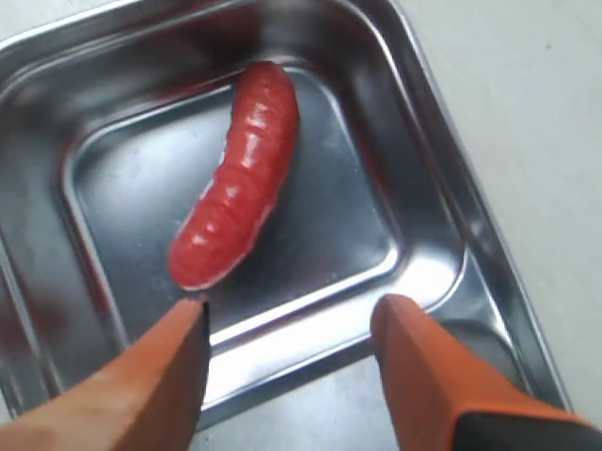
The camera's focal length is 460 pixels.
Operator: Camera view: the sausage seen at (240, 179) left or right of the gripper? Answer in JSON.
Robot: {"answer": "left"}
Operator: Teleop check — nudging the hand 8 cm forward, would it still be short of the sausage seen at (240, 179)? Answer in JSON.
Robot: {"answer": false}
